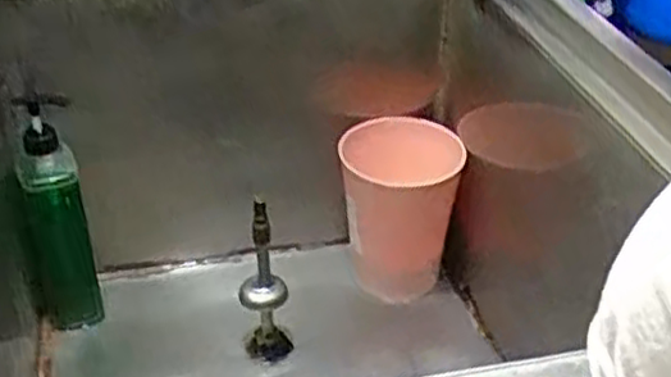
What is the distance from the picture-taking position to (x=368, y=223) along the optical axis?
1034 millimetres

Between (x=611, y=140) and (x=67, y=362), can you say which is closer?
(x=611, y=140)

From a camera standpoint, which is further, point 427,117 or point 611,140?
point 427,117

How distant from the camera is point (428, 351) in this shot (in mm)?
1003

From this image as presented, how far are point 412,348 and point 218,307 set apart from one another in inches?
9.82

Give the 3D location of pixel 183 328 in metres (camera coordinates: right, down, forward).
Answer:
(-0.186, 0.172, 1.074)

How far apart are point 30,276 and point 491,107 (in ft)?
1.840

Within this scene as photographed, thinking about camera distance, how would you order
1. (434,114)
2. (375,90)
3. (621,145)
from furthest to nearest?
1. (375,90)
2. (434,114)
3. (621,145)

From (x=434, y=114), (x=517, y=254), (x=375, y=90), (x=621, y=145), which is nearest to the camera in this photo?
(x=621, y=145)

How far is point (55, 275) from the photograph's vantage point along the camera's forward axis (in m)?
1.012

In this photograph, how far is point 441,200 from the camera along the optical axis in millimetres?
1013

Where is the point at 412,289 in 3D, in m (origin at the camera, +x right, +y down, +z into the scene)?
(0.096, 0.124, 1.079)

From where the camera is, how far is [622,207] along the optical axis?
90.1cm

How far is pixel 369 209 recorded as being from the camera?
40.12 inches

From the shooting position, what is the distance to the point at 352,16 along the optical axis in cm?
105.6

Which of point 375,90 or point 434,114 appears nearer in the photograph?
point 434,114

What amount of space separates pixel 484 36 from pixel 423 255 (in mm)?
293

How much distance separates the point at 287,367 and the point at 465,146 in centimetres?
31.9

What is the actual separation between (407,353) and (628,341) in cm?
75.8

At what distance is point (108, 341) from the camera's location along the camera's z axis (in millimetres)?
1035

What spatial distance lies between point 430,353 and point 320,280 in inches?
6.88

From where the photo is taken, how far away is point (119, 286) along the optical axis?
108.1cm

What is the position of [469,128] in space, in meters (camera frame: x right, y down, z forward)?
(0.160, -0.071, 1.036)
